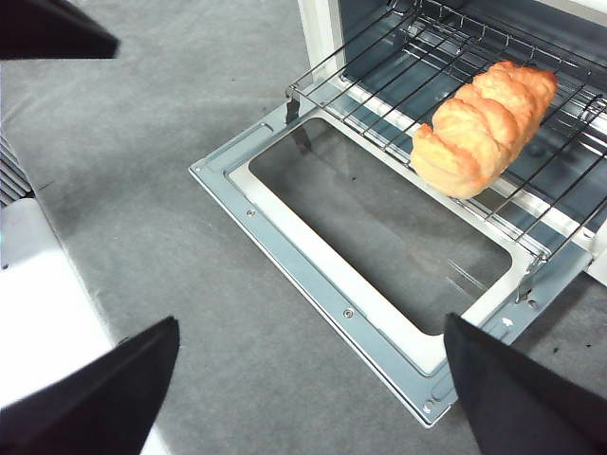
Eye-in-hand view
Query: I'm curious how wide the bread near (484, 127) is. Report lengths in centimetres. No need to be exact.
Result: Best guess: 6cm.
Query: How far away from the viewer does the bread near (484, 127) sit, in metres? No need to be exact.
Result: Looks like 0.26m.
